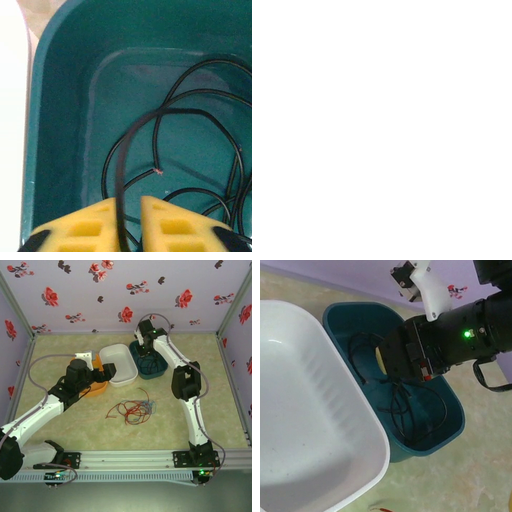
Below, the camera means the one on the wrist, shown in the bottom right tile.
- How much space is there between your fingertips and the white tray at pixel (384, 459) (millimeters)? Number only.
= 213
